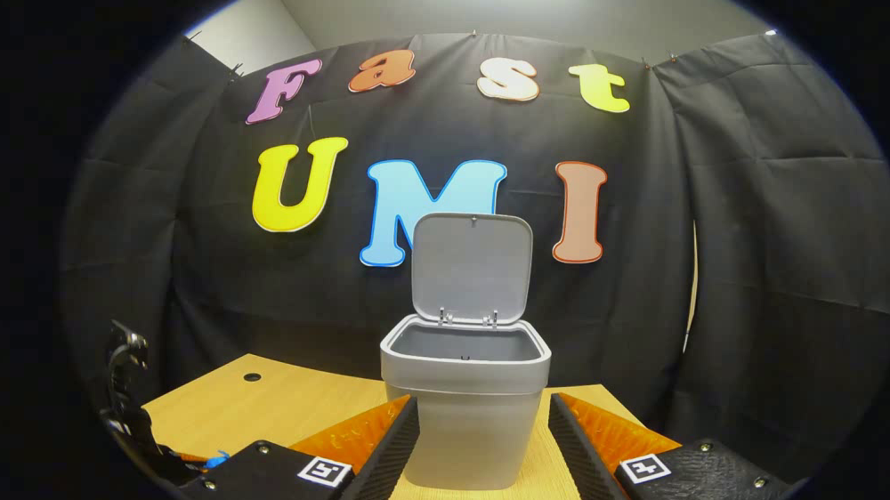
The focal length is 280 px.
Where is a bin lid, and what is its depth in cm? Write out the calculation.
Pixel: (469, 246)
Edge pixels: (412, 265), (529, 271)
Apparent span = sqrt((529 - 412)^2 + (271 - 265)^2) = 117 px
Actual span: about 19.1 cm
Depth = focal length * actual span / apparent span = 280 * 19.1 / 117 = 45.7 cm
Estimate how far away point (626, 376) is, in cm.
75.3
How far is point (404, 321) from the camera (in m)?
0.424
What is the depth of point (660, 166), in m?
0.659
